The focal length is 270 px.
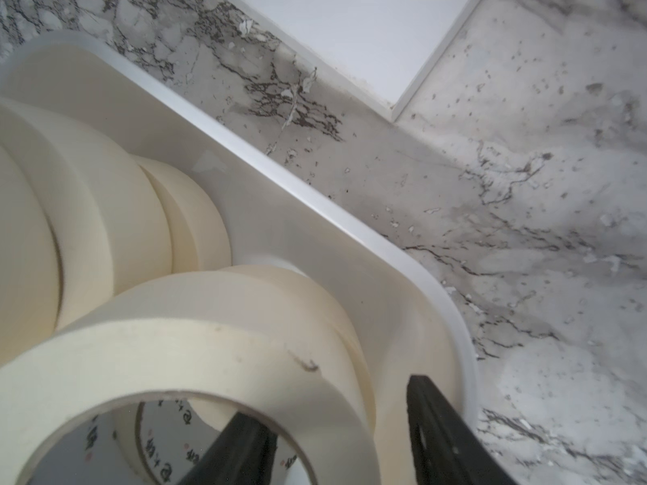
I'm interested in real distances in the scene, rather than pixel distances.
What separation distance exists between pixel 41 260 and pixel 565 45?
0.24 meters

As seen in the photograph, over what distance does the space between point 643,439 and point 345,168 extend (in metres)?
0.19

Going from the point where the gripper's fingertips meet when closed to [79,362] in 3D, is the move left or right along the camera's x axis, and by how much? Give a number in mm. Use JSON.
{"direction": "left", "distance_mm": 62}

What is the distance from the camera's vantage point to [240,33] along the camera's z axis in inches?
6.69

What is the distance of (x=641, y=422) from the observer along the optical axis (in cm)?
12.3

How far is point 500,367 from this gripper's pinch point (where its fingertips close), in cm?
9.8

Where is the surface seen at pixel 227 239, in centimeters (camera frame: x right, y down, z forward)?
(-5.8, -0.2, 16.7)

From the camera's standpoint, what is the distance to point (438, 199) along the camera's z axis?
0.472ft

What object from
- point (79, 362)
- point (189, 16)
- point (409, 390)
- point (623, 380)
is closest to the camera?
point (79, 362)

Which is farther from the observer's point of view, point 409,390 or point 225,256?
point 225,256

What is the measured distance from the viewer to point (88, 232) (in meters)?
0.10

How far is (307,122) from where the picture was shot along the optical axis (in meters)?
0.16

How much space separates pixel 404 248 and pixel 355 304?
0.04 metres

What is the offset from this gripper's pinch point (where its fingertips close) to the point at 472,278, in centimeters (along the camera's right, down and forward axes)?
(7.4, -3.3, 4.5)

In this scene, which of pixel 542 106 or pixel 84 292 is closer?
pixel 84 292

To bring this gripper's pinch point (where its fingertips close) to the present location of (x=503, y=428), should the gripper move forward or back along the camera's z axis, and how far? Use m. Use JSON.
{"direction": "forward", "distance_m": 0.042}

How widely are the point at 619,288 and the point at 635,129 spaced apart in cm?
7.1

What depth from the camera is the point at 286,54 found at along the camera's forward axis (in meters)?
0.16

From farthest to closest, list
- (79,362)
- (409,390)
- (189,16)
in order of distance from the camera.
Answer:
1. (189,16)
2. (409,390)
3. (79,362)

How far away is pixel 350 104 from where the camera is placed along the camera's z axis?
155 mm

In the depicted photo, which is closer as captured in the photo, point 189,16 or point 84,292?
point 84,292

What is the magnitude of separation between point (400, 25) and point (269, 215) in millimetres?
114

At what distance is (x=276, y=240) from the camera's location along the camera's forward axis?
164 millimetres

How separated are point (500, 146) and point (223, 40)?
17.4 cm

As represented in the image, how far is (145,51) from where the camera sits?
7.36 inches

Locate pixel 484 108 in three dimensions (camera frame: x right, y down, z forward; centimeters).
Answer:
(8.4, -6.5, 13.7)

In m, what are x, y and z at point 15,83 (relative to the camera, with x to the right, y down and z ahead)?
(-0.135, -0.065, 0.125)
